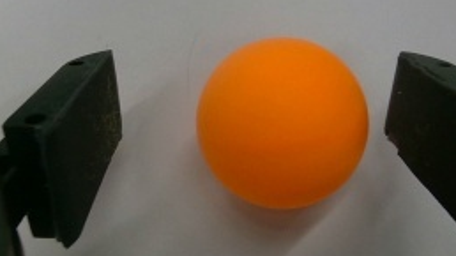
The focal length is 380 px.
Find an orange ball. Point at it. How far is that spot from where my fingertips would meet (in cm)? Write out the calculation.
Where the fingertips would meet: at (246, 93), depth ≈ 10.8 cm
Orange ball: at (283, 108), depth ≈ 7.6 cm
Forward = object depth - fingertip depth = 7.6 - 10.8 = -3.2 cm
Right of the fingertips ≈ 0.6 cm
Down from the fingertips ≈ 0.4 cm
Total distance = √(forward² + right² + down²) = √((-3.2)² + 0.6² + 0.4²) = 3.3 cm
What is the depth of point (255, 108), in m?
0.08
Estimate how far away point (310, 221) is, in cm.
10.1
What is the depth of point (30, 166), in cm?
6.4
